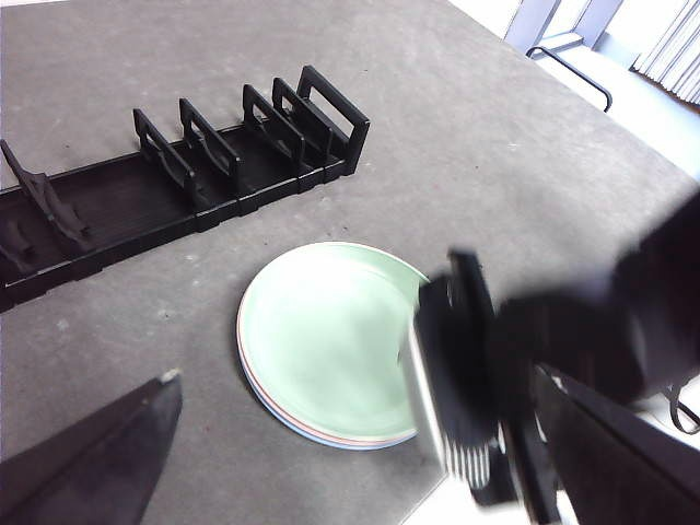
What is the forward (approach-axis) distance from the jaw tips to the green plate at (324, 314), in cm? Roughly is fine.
32 cm
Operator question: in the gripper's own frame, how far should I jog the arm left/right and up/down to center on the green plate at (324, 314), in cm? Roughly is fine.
Left: 3 cm; down: 14 cm
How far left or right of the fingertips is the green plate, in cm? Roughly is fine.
Left: 3 cm
